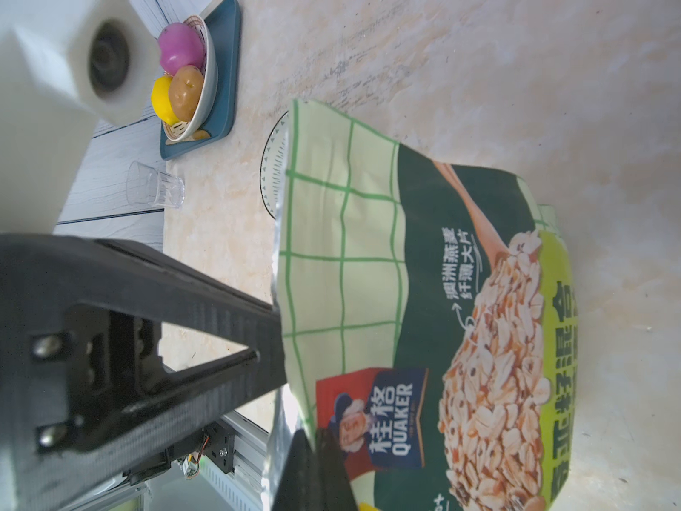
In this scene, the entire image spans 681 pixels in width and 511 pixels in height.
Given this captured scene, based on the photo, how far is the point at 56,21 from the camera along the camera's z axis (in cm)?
6.6

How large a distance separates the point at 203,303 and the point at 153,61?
8.2cm

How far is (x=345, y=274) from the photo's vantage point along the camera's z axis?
87 mm

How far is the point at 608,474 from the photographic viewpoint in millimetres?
189

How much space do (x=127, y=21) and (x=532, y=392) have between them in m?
0.195

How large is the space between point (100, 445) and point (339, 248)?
7.9cm

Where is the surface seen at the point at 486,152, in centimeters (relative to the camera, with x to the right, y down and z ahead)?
(11.6, -7.6, 24.3)

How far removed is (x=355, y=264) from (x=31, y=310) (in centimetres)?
7.9

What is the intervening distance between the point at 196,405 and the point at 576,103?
0.903 ft

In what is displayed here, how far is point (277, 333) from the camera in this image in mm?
85

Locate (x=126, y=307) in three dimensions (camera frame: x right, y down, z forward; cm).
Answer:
(-5.3, 1.2, 6.6)

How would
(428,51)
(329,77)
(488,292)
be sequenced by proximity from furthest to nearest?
(329,77)
(428,51)
(488,292)

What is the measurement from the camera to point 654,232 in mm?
184

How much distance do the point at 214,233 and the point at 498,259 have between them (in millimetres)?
496

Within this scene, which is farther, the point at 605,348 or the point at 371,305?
the point at 605,348

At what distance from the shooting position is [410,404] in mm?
97

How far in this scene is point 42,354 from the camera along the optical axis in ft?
0.197

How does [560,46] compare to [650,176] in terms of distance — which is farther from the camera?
[560,46]

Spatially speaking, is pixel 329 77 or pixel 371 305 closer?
pixel 371 305

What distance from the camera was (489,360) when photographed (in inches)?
4.68

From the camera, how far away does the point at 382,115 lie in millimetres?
306

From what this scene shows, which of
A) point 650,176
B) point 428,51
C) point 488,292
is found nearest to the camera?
point 488,292

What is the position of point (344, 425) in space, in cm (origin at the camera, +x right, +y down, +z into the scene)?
(0.1, 4.7, 8.3)
